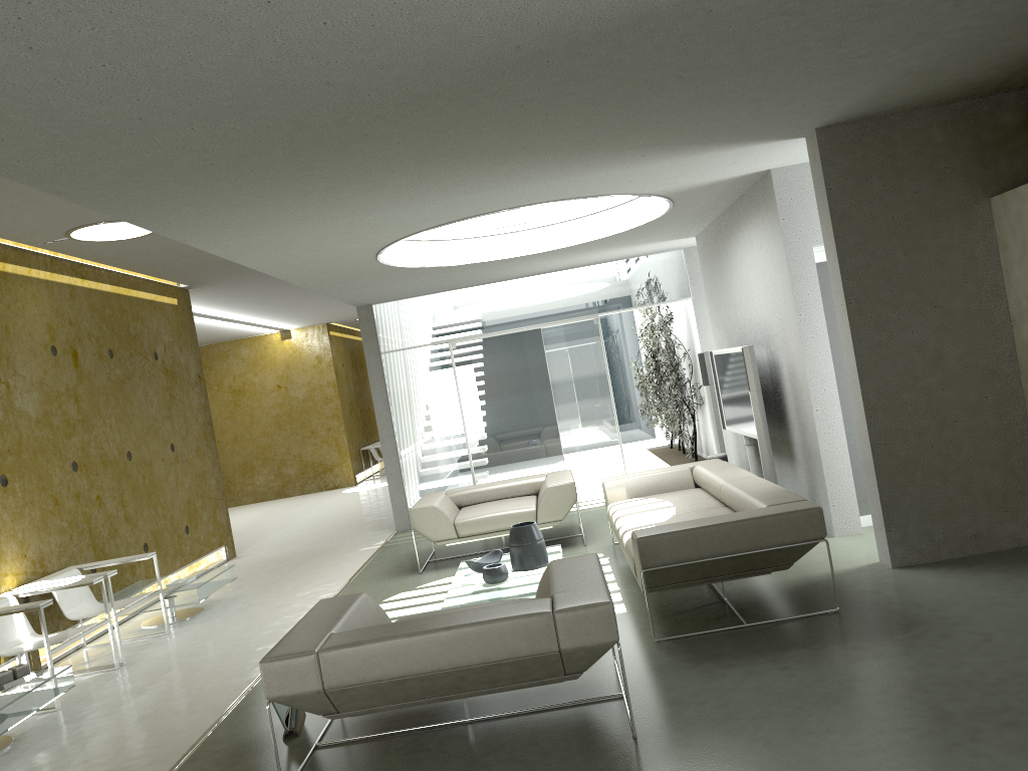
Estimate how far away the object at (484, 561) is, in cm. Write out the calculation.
Edges: (468, 565), (502, 552)
Physical size ≈ 26.8 cm
Size in the image = √((502 − 468)² + (565 − 552)²) = 36 px
Focal length ≈ 890 px
Distance = focal length × physical size / size in the image = 890 × 26.8 / 36 = 662.6 cm
